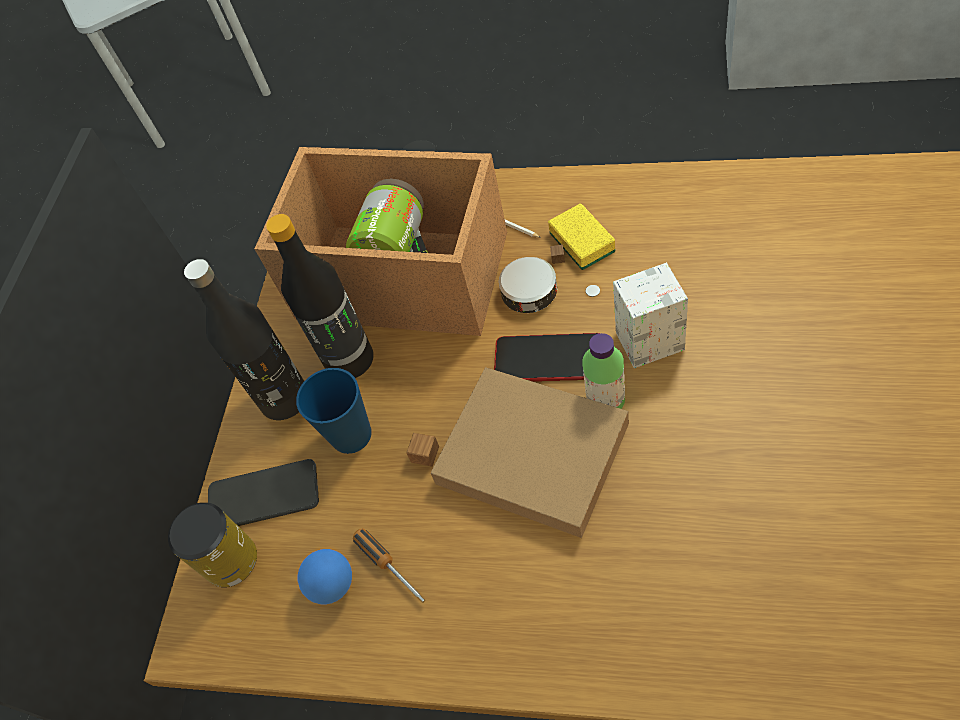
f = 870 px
camera-to-screwdriver located at (380,556) distance: 1101 mm
the bottle located at (604,372)-the spot at (564,73) closer to camera: the bottle located at (604,372)
distance from the screwdriver located at (380,556) to the bottle located at (604,372): 365 mm
closer to camera (the spot at (352,177) vs the spot at (578,465)): the spot at (578,465)
nearer item, the box located at (532,450) vs the spot at (600,182): the box located at (532,450)
the spot at (202,557) z-depth: 1046 mm
Euclidean distance the box located at (532,450) to the spot at (593,381): 119 mm
the spot at (578,465) distance from the spot at (202,557): 473 mm
